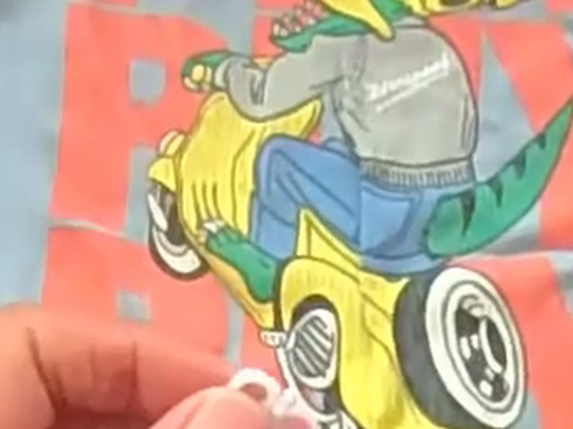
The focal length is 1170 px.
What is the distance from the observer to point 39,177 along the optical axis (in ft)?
0.934

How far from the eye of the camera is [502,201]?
0.286 metres

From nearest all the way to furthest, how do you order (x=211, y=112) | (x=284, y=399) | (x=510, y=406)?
1. (x=284, y=399)
2. (x=510, y=406)
3. (x=211, y=112)

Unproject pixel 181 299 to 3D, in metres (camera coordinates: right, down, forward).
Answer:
(-0.025, 0.020, 0.273)

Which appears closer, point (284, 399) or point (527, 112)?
point (284, 399)

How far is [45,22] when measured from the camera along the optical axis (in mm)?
302

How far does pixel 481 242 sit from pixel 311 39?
0.068m

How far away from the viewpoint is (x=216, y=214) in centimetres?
28.0

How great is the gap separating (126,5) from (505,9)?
0.321ft

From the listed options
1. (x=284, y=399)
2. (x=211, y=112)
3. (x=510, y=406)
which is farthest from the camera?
(x=211, y=112)

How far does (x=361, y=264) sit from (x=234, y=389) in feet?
0.267

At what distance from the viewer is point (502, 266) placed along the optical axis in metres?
0.277

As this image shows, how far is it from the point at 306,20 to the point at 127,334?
0.127 metres

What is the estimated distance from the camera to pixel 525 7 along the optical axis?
12.03 inches

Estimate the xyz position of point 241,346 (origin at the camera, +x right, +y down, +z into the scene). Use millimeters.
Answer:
(-10, 30, 269)

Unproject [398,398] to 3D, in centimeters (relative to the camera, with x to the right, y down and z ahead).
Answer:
(2.5, 4.1, 26.5)

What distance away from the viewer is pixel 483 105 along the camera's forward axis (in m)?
0.296

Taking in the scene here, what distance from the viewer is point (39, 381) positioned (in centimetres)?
20.0

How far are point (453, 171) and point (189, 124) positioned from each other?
66mm

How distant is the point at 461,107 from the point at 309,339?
0.235 feet

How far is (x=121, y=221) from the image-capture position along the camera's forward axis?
0.922 feet

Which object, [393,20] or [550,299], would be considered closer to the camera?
[550,299]
